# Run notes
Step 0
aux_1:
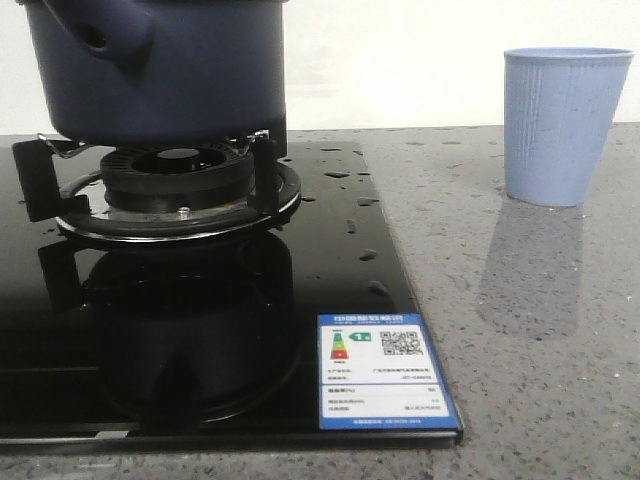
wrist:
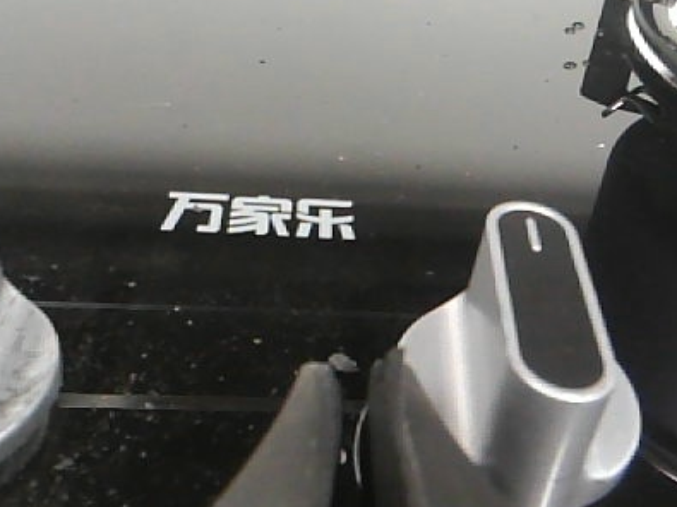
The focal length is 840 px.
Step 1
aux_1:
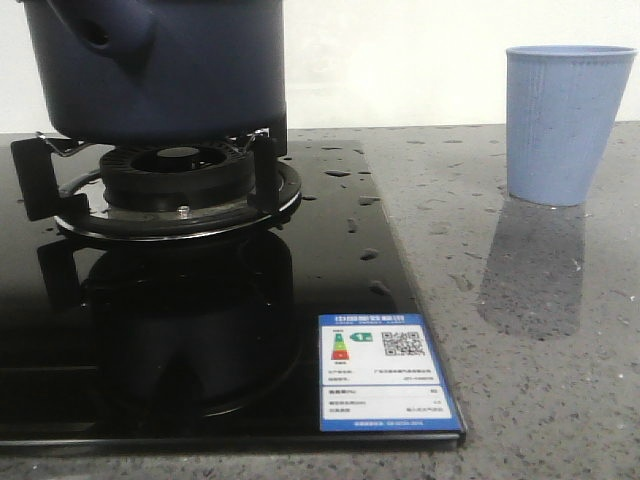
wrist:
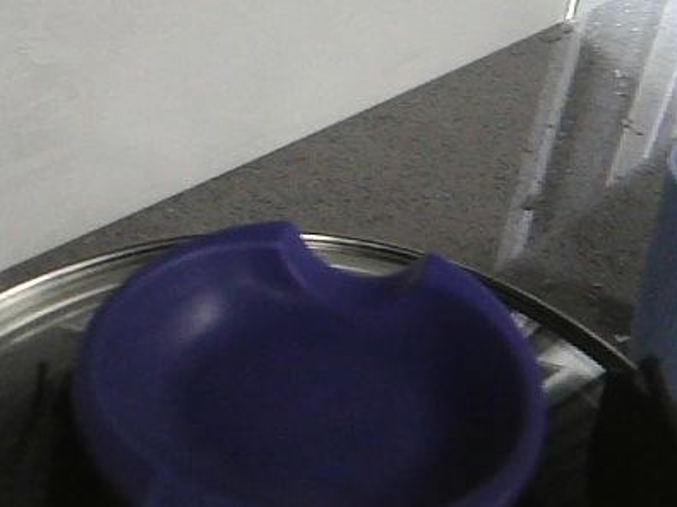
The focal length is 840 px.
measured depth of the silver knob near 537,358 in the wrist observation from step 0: 12.2 centimetres
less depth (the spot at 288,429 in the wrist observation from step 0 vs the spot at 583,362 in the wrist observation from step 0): the spot at 288,429 in the wrist observation from step 0
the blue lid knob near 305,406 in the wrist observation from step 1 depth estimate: 11.5 centimetres
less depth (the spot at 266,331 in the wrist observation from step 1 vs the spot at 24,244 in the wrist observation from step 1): the spot at 266,331 in the wrist observation from step 1
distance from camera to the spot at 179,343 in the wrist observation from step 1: 12.1 centimetres
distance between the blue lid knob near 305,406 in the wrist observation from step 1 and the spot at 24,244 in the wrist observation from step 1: 33.5 centimetres
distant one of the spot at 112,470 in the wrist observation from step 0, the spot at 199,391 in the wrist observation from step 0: the spot at 199,391 in the wrist observation from step 0
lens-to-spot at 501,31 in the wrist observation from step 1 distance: 66.3 centimetres
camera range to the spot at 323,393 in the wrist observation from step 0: 10.3 centimetres
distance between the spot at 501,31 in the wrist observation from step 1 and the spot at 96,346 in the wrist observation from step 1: 60.5 centimetres
